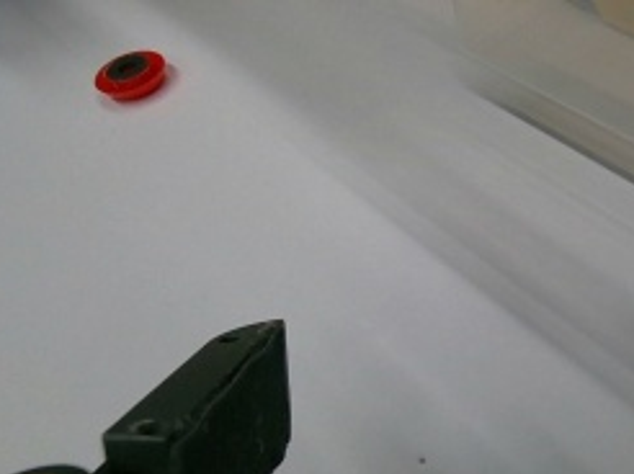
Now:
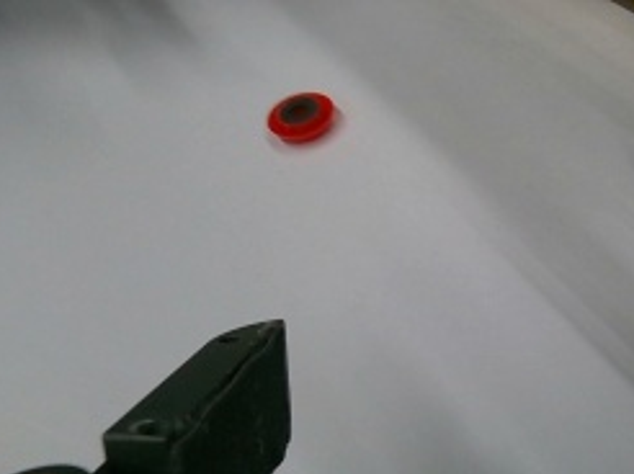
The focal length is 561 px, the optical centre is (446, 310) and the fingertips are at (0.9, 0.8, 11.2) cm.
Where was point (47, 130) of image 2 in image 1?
out of view
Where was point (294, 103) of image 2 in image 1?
[123, 61]
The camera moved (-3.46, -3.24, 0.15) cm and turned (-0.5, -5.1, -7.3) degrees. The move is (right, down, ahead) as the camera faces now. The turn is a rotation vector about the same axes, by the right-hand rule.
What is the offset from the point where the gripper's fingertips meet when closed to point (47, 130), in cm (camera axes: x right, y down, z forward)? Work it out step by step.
Match in image 1: out of view, so can't triangulate
Depth ≈ 26.2 cm
Right of the camera ≈ -18.8 cm
Down from the camera ≈ -8.5 cm
Offset = (right, down, depth) - fingertips = (-18.8, -8.5, 26.2) - (0.9, 0.8, 11.2) = (-19.7, -9.3, 15.0) cm
Between the fingers? no
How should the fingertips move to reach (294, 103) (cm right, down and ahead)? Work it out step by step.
Match in image 1: (123, 61)
Lens distortion: small
Corrected for the turn = (123, 61) rotated by (0.5, 5.1, 7.3) degrees = (218, 31)
Parallax in x = 218 - 294 = -76 px
Pixels from centre = 218 - 446 = -228 px
Depth = (focal length · move right - pixels from centre · move ahead) / parallax = (561 · (-3.46) - (-228) · 0.15) / (-76) = (-1941.06 - (-34.2)) / (-76) = -1906.86 / (-76) = 25.1 cm
Right of the camera = (x - centre x) · depth / focal length = (294 - 446) · 25.1 / 561 = -6.8 cm
Down from the camera = (y - centre y) · depth / focal length = (103 - 310) · 25.1 / 561 = -9.3 cm
Offset = (right, down, depth) - fingertips = (-6.8, -9.3, 25.1) - (0.9, 0.8, 11.2) = (-7.7, -10.1, 13.9) cm
Between the fingers? no
